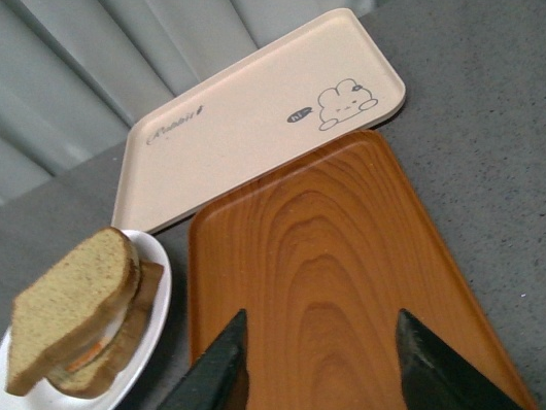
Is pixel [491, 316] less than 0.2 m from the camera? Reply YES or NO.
NO.

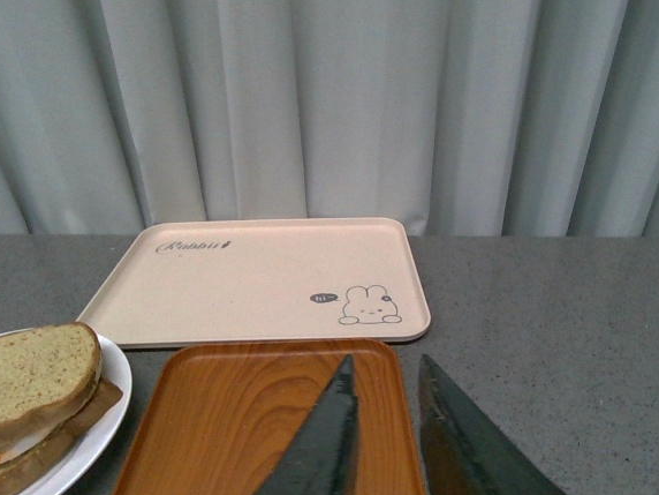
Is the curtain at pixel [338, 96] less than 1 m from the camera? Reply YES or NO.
YES.

